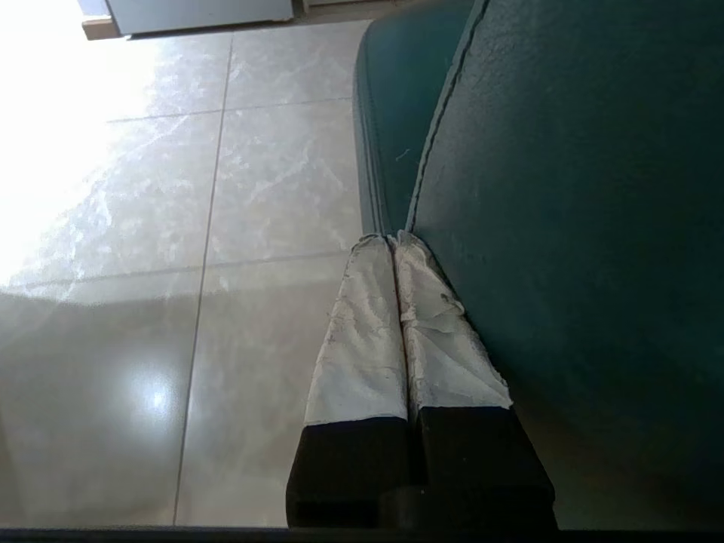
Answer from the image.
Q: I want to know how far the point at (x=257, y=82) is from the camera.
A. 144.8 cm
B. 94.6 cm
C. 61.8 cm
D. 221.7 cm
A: A
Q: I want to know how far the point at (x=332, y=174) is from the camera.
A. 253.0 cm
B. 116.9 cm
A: B
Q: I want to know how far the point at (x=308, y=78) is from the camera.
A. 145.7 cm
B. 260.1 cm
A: A
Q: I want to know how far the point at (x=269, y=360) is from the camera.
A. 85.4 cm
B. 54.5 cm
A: A
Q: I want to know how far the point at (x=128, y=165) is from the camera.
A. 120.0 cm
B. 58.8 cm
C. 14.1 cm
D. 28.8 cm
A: A
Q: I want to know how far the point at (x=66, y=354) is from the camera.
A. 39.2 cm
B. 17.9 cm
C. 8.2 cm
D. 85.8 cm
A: D
